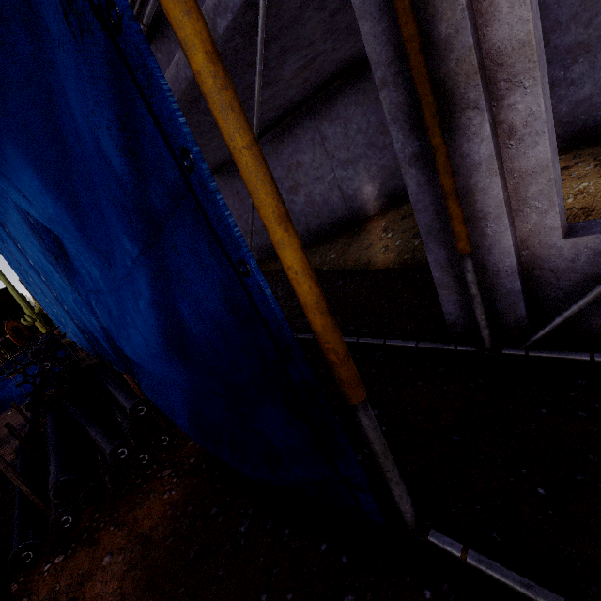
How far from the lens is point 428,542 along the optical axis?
1458 millimetres

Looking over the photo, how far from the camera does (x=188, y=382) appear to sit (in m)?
2.41

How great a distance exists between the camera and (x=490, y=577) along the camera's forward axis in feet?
4.39

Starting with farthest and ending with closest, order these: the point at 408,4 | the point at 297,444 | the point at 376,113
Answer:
the point at 376,113, the point at 408,4, the point at 297,444

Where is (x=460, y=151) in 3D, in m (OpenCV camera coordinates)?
(1.07, -0.99, 2.01)

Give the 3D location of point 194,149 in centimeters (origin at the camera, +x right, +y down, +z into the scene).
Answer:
(-32, -46, 92)

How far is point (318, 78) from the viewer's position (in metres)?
5.66

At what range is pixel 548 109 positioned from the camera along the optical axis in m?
1.87

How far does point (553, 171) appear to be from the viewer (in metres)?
1.89

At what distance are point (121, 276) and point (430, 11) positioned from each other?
2.38 meters

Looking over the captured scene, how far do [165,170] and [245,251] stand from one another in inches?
15.9

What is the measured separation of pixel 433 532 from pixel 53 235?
426cm

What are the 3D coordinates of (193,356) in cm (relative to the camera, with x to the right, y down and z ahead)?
(-68, 36, 193)

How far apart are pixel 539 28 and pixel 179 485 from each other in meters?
4.17

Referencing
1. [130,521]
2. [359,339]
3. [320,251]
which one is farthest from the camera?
[320,251]

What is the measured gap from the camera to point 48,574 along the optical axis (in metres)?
2.38

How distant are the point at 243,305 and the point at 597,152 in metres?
5.39

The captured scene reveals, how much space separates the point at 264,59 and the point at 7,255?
13.6m

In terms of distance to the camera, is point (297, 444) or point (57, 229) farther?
point (57, 229)

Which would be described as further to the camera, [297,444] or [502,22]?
[502,22]

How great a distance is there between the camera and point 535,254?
2166mm

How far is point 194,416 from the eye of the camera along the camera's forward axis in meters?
2.70

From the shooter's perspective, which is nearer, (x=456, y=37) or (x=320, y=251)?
(x=456, y=37)
